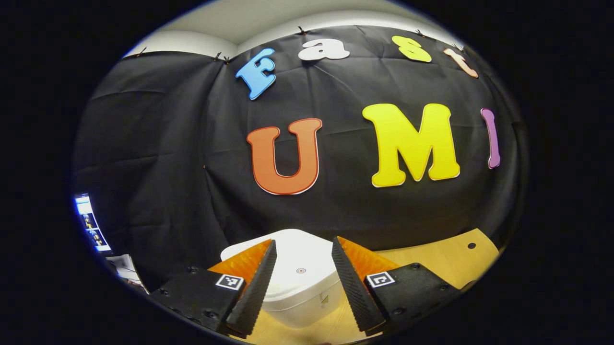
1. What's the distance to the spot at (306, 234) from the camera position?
0.302 meters
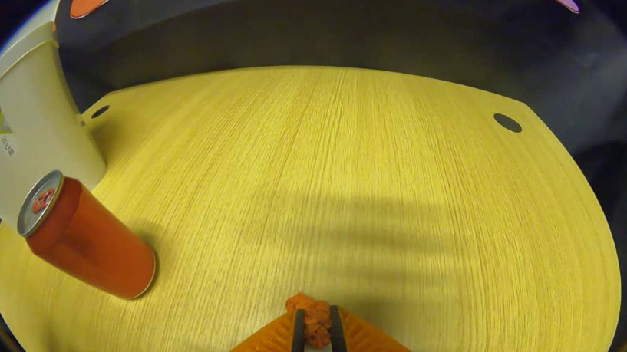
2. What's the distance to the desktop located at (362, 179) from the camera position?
0.216 meters
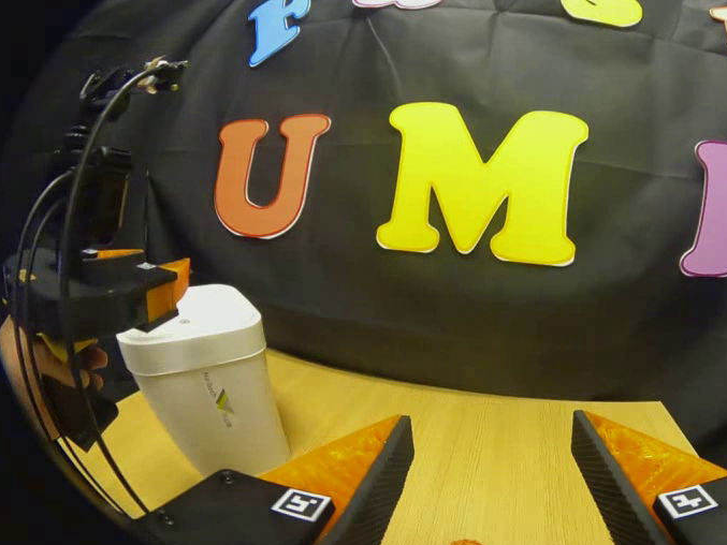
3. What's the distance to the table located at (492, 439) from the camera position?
0.515 meters
